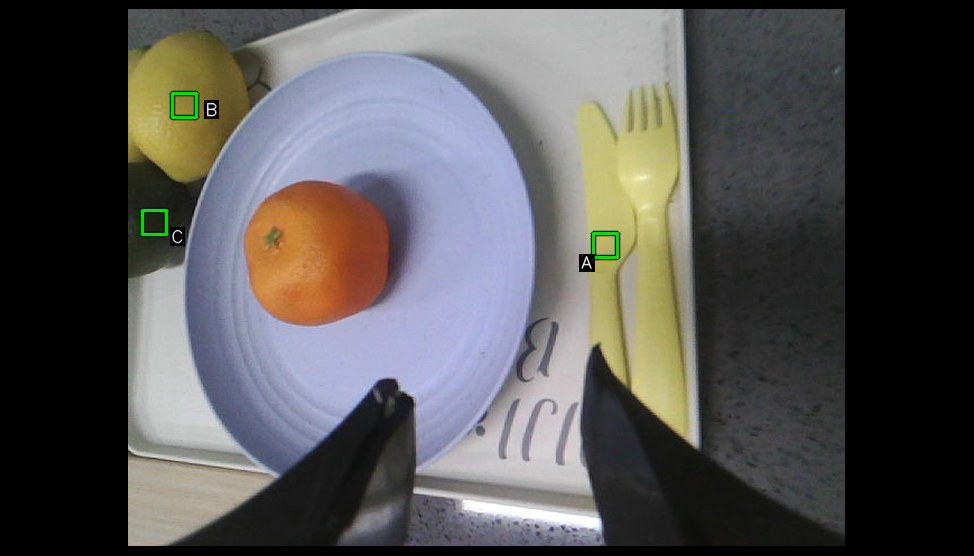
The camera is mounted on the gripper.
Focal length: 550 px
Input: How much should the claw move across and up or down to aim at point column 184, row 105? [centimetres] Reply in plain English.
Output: Shift it 17.1 cm left and 4.5 cm up.
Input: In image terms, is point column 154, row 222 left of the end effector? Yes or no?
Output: yes
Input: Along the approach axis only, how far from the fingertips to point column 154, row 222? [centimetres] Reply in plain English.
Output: That'd be 22.2 cm.
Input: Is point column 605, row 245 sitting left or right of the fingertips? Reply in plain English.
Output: Right, that's it.
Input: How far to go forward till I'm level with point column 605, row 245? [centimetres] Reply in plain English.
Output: 14.1 cm in the pointing direction.
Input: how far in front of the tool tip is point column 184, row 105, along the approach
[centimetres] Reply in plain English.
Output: 22.2 cm.
